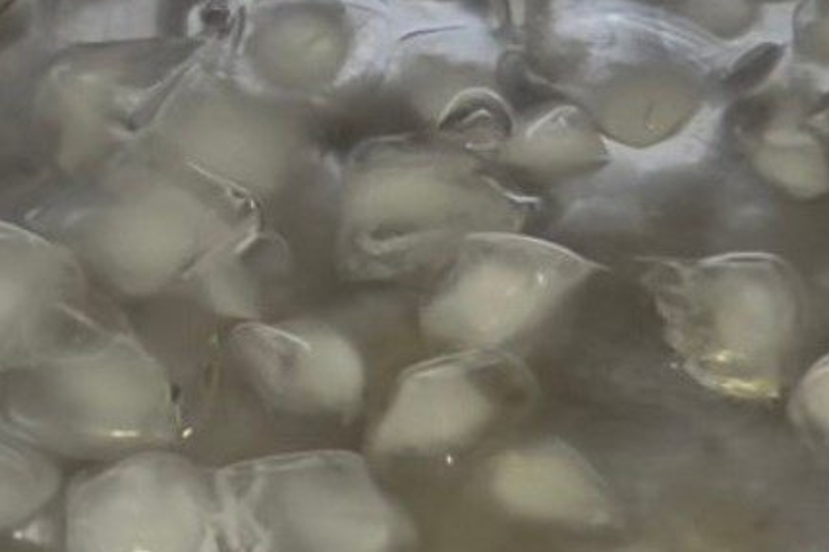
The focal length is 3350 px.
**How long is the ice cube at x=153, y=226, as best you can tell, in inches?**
Around 1.2 in long.

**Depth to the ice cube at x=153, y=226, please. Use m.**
Somewhere near 0.514 m.

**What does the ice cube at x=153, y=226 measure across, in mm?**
About 20 mm.

